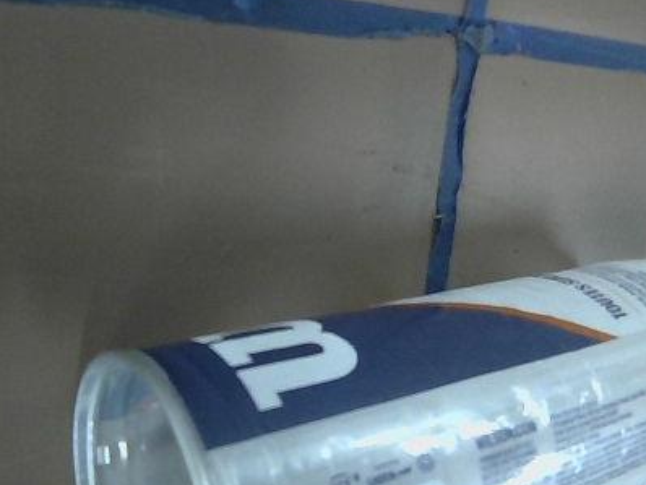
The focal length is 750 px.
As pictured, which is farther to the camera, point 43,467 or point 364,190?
point 364,190

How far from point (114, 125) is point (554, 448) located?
0.422 feet

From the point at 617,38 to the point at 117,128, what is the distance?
18.8 cm

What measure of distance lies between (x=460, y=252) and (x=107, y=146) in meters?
0.125

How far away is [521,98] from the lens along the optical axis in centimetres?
25.3

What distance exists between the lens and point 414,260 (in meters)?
0.241

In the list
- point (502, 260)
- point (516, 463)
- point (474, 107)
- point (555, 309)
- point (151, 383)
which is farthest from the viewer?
point (502, 260)

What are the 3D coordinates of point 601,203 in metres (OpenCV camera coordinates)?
(0.107, -0.015, 0.292)

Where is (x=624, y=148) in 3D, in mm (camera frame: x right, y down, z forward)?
(115, -36, 292)

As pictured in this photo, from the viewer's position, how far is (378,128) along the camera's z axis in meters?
0.221

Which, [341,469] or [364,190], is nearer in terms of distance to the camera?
[341,469]

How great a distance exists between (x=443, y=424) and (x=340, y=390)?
0.084 feet

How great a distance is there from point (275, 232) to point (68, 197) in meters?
0.058

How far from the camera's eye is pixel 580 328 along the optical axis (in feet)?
0.660

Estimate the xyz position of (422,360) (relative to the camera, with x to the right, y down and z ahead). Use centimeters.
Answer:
(2.3, 2.7, 16.9)

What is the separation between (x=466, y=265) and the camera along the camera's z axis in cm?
25.6

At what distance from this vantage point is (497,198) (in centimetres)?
25.7

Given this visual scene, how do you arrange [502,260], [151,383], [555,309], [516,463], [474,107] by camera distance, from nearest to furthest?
[151,383], [516,463], [555,309], [474,107], [502,260]

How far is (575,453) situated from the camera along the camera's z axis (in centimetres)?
18.3

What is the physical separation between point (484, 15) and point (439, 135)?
0.038 m

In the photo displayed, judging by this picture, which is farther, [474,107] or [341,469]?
[474,107]

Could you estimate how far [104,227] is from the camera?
17.9 cm

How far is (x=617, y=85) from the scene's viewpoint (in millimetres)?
281
